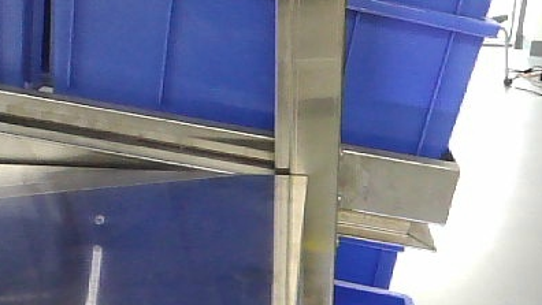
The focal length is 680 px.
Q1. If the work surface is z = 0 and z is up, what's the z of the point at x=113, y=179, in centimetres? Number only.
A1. 0.0

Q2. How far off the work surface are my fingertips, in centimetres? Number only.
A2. 16.3

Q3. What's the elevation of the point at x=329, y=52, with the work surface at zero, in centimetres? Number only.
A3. 12.4

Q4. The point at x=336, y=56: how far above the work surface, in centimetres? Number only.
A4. 12.1

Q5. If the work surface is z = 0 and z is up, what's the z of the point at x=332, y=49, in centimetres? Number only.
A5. 12.7

